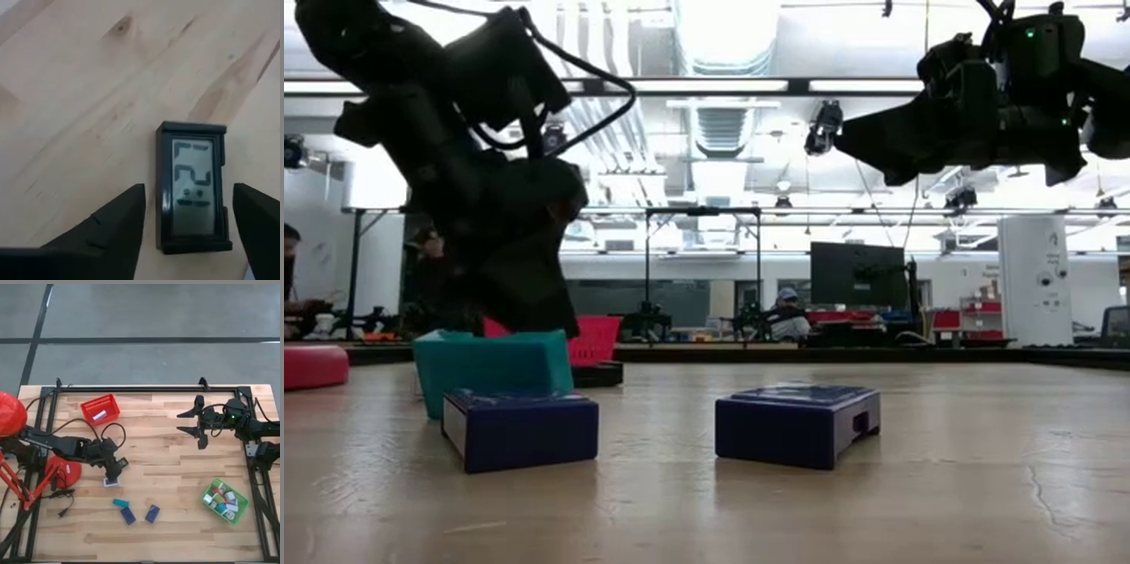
What's the horizontal offset of the small black-framed clock seen at x=194, y=186 from the tool tip in this view (mm)? Answer: 3 millimeters right
Would a 7.7 millimeters advance of the TCP along its approach vector fall short of the small black-framed clock seen at x=194, y=186? Write 1 for yes and 0 for no. Answer: 1
